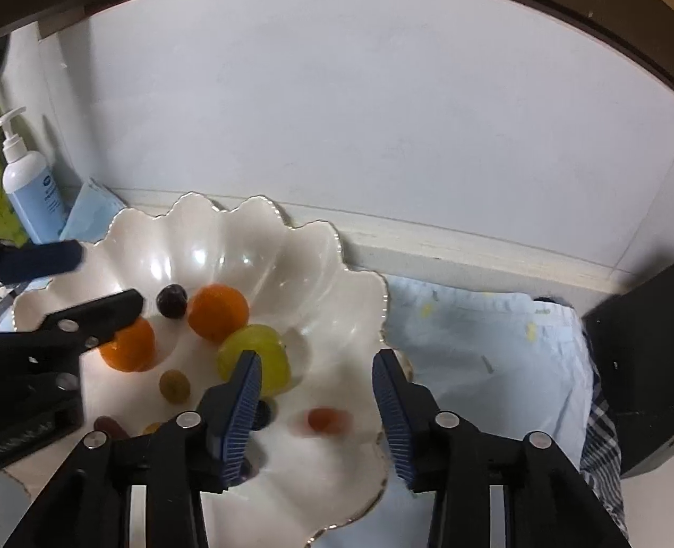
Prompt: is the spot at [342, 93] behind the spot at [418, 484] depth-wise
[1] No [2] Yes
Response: 2

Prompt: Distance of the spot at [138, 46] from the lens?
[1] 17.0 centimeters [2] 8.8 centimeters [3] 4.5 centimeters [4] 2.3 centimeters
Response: 1

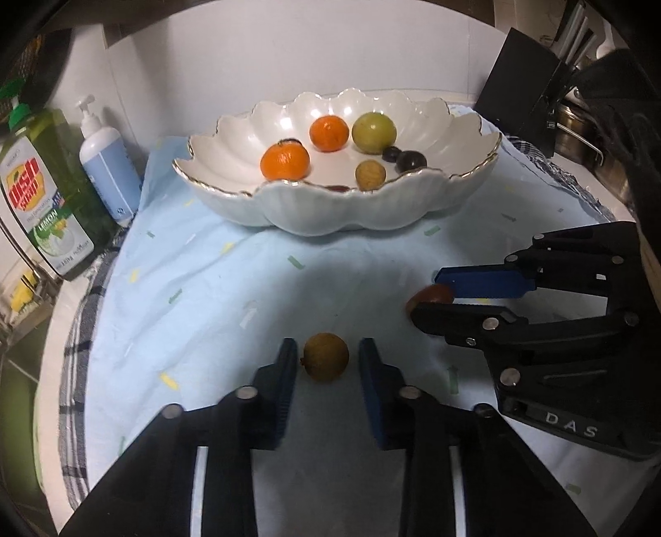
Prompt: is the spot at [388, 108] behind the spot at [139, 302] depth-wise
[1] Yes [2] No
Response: 1

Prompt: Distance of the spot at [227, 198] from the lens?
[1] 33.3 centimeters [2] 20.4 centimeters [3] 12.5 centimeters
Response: 3

